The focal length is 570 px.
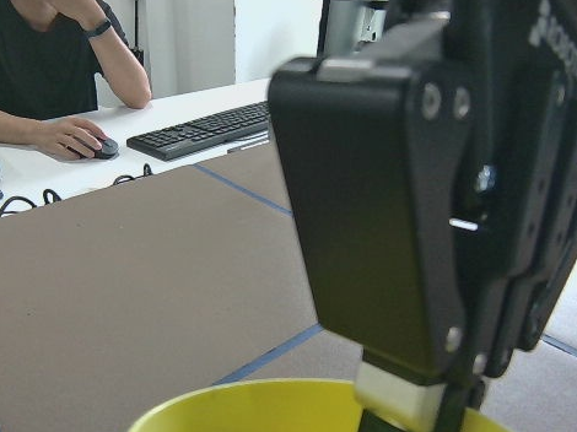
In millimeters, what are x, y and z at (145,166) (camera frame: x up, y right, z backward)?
(78, -224, -887)

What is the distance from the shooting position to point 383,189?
107mm

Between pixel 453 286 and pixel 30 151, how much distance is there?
1.171 m

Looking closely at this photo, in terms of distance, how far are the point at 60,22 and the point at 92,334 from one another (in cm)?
108.9

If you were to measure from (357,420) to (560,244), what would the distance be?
0.074 m

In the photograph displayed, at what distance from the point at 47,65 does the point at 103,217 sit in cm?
84.0

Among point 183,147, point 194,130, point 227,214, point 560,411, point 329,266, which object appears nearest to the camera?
point 329,266

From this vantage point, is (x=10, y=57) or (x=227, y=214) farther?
(x=10, y=57)

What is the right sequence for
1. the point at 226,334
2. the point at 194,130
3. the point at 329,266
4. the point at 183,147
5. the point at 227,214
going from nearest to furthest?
the point at 329,266, the point at 226,334, the point at 227,214, the point at 183,147, the point at 194,130

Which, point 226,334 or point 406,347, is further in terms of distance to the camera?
point 226,334

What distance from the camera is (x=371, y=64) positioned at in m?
0.103

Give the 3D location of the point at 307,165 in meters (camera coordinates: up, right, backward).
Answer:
(0.010, 0.004, -0.114)

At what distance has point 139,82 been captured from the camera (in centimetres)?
137.2

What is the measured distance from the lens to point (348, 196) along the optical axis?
0.369 feet

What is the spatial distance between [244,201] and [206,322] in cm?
26.0

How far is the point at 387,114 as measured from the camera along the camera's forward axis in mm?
98

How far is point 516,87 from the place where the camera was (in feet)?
0.403

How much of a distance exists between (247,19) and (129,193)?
1727 mm

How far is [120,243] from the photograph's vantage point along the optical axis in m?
0.631

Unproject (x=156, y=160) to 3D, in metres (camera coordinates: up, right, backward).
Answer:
(0.111, -0.261, -1.122)

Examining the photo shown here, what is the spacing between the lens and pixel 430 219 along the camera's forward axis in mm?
110

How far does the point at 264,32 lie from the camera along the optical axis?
7.823ft

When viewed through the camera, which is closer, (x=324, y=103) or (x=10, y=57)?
(x=324, y=103)
